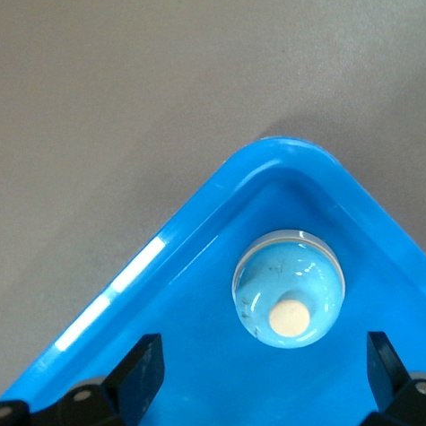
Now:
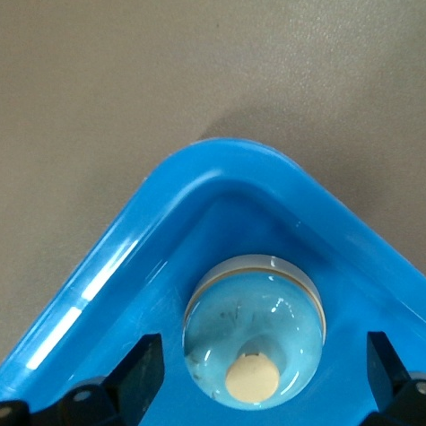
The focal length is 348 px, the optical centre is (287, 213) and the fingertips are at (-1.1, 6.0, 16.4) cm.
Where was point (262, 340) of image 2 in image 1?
[298, 290]
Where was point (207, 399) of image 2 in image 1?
[250, 336]
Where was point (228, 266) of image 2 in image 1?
[274, 236]
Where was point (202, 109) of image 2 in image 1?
[264, 114]
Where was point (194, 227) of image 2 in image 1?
[248, 204]
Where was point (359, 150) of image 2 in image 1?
[382, 155]
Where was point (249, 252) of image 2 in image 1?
[290, 227]
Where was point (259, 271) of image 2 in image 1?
[299, 241]
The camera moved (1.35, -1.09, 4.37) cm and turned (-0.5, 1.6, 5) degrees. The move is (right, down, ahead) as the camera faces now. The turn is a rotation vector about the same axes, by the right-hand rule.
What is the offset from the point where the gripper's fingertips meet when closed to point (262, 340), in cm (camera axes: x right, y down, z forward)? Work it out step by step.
Same point in image 1: (298, 290)
Lens distortion: small
Corrected for the turn = (298, 290) rotated by (0.5, -1.6, -5) degrees = (295, 286)
Shift in y = 286 - 340 = -54 px
Pixels from centre = 286 - 213 = 73 px
Depth = (focal length × move down - pixels from centre × move ahead) / shift = (348 × (-1.09) - 73 × 4.37) / (-54) = (-379.32 - 319.01) / (-54) = -698.33 / (-54) = 12.9 cm
Right of the camera = (x - centre x) × depth / focal length = (262 - 287) × 12.9 / 348 = -0.9 cm
Down from the camera = (y - centre y) × depth / focal length = (340 - 213) × 12.9 / 348 = 4.7 cm
From the fingertips = (right, down, depth) - fingertips = (-0.9, 4.7, 12.9) - (-1.1, 6.0, 16.4) = (0.2, -1.3, -3.5) cm
If I closed now, would that point be between the fingertips? maybe
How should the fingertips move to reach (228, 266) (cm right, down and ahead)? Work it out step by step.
Same point in image 1: (274, 236)
Lens distortion: small
Corrected for the turn = (274, 236) rotated by (0.5, -1.6, -5) degrees = (266, 234)
Shift in x = 266 - 228 = 38 px
Pixels from centre = 266 - 287 = -21 px
Depth = (focal length × move right - pixels from centre × move ahead) / shift = (348 × 1.35 - (-21) × 4.37) / 38 = (469.8 - (-91.77)) / 38 = 561.57 / 38 = 14.8 cm
Right of the camera = (x - centre x) × depth / focal length = (228 - 287) × 14.8 / 348 = -2.5 cm
Down from the camera = (y - centre y) × depth / focal length = (266 - 213) × 14.8 / 348 = 2.3 cm
From the fingertips = (right, down, depth) - fingertips = (-2.5, 2.3, 14.8) - (-1.1, 6.0, 16.4) = (-1.4, -3.7, -1.6) cm
If I closed now, would that point be between the fingertips? no
